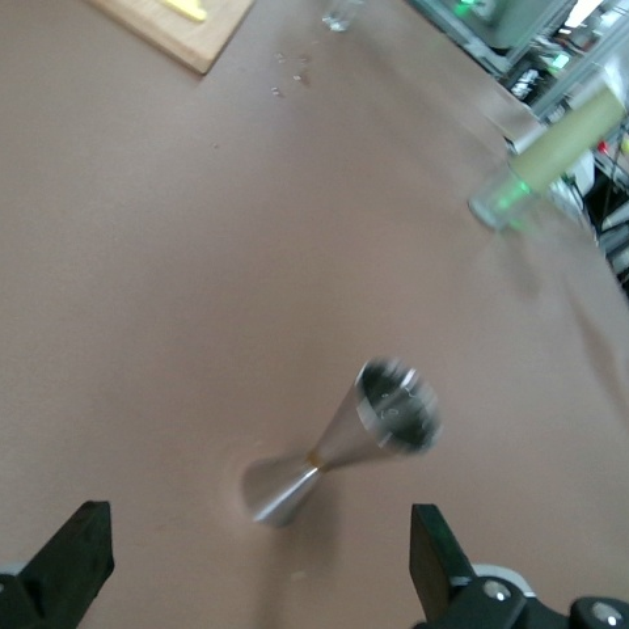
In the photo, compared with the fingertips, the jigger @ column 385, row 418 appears higher.
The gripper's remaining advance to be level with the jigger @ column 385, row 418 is 0.08 m.
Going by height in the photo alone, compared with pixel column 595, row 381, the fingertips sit lower.
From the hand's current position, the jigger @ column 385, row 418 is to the right.
